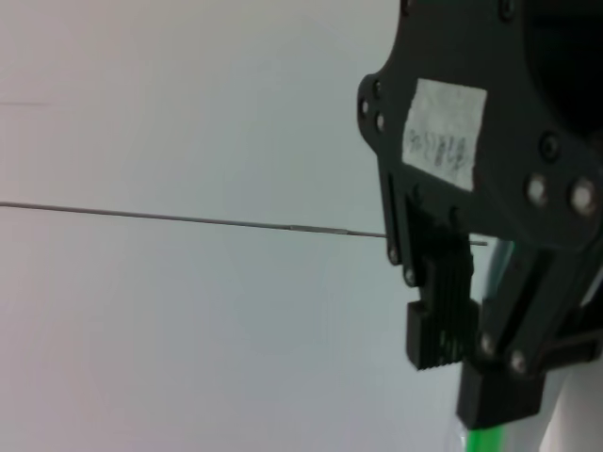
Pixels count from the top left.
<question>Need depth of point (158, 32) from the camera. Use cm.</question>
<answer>The depth is 44.2 centimeters.</answer>
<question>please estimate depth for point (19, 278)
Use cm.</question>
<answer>I'd estimate 43.8 centimeters.</answer>
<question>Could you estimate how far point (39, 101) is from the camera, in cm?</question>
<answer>The depth is 44.7 centimeters.</answer>
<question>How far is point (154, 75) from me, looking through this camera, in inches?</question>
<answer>The camera is 17.5 inches from point (154, 75).</answer>
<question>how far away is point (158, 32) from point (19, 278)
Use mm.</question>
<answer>Just about 215 millimeters.</answer>
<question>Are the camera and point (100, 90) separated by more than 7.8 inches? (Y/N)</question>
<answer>Y</answer>
